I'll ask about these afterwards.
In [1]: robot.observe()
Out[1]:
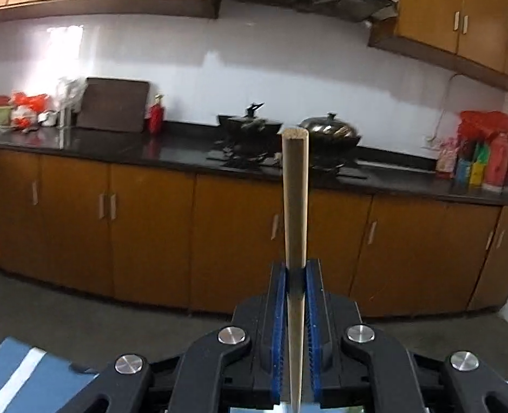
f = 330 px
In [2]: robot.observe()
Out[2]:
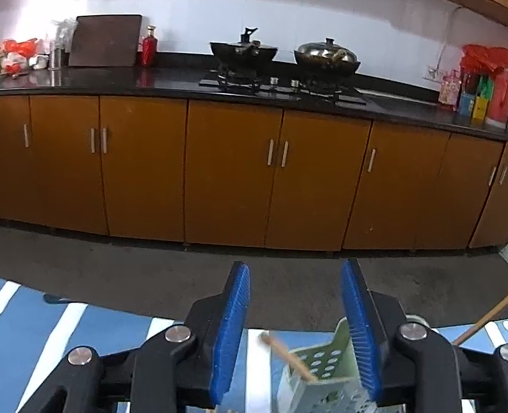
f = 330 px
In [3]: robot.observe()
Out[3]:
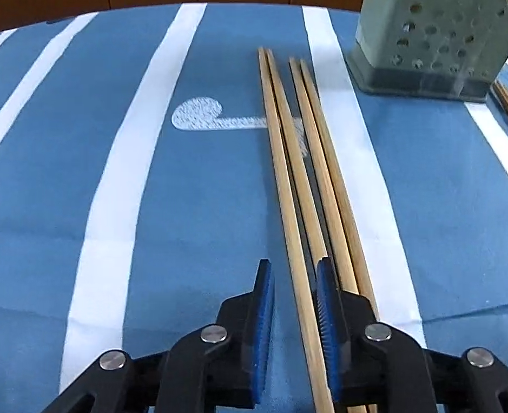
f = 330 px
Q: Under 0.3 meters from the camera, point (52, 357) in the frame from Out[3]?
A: yes
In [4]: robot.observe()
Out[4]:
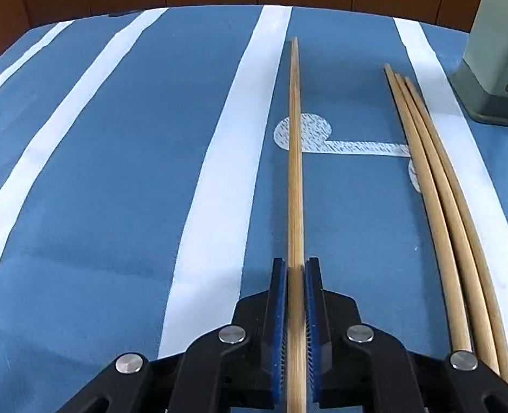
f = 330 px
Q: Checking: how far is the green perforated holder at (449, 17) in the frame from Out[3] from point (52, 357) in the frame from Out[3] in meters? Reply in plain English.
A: Looks like 0.30 meters.
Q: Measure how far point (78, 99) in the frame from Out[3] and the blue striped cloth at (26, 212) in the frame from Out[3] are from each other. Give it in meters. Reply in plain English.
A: About 0.10 meters apart.
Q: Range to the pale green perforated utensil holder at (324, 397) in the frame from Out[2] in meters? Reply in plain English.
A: It's 0.24 meters away.
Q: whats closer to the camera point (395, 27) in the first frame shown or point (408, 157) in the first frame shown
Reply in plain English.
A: Point (395, 27) in the first frame shown is nearer.
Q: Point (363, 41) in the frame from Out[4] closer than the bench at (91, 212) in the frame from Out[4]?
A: no
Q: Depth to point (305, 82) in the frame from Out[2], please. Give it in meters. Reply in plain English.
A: Approximately 1.46 meters.
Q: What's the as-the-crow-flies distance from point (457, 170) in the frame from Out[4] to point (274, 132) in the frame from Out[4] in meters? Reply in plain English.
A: Approximately 0.11 meters.
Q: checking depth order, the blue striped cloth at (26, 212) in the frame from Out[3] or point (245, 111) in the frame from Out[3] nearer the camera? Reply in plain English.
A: The blue striped cloth at (26, 212) in the frame from Out[3] is in front.
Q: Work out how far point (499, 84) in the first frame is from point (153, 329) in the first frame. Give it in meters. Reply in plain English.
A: Roughly 2.51 meters in a straight line.
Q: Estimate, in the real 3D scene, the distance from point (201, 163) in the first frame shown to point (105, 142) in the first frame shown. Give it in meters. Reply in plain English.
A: Roughly 0.55 meters.
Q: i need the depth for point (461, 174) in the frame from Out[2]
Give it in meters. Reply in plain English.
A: About 1.43 meters.
